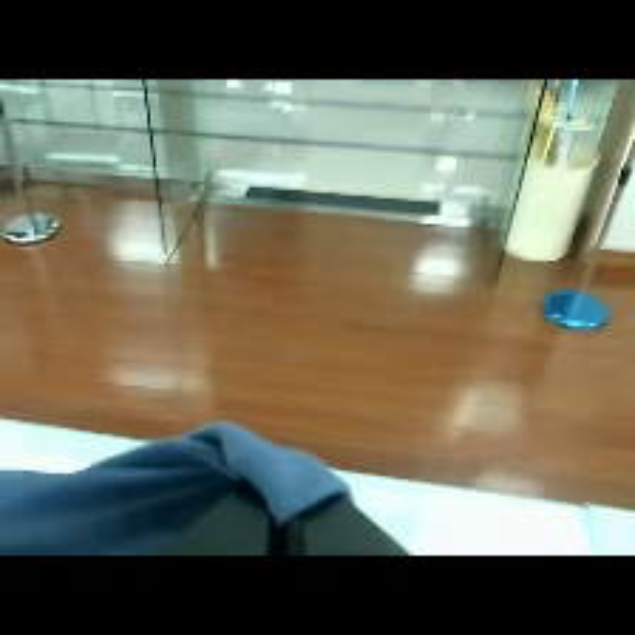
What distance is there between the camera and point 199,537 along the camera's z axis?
0.453ft

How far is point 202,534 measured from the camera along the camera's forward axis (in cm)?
14.0

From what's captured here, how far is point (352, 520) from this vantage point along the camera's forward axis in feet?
0.490
